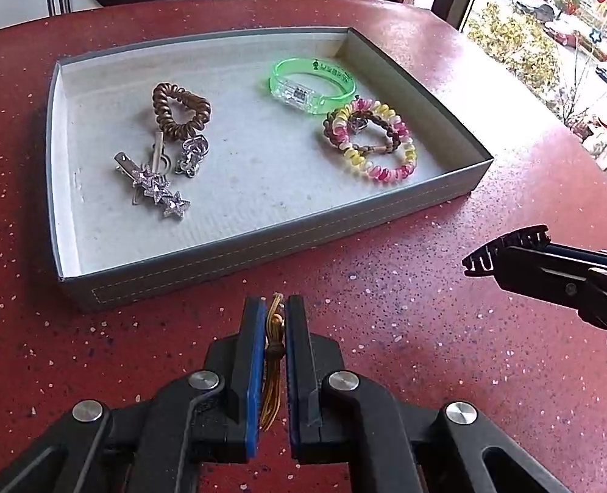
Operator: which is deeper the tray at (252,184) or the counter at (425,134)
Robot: The counter.
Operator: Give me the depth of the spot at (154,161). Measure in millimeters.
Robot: About 223 mm.
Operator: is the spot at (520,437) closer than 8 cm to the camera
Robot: Nope.
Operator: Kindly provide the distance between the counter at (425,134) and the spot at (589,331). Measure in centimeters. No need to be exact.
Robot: About 22 cm.
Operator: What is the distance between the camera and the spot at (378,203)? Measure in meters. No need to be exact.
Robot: About 0.21 m.
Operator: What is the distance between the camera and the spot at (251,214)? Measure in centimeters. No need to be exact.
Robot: About 22 cm.
